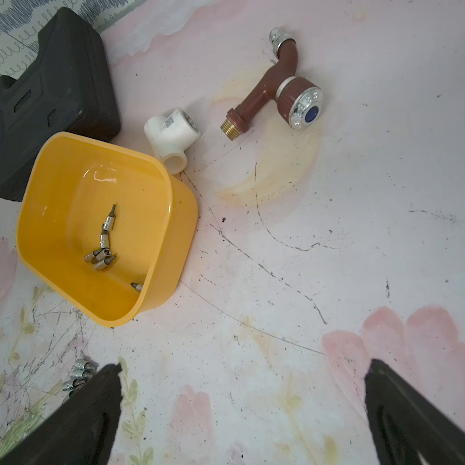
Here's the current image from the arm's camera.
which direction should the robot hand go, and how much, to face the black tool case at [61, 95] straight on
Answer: left: 23.7 cm, up: 7.9 cm
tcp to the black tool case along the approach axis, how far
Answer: 31.0 cm
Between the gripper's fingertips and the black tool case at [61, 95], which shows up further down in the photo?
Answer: the gripper's fingertips
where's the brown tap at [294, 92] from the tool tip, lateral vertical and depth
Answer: right: 4.6 cm, up: 8.4 cm, forward: 19.5 cm
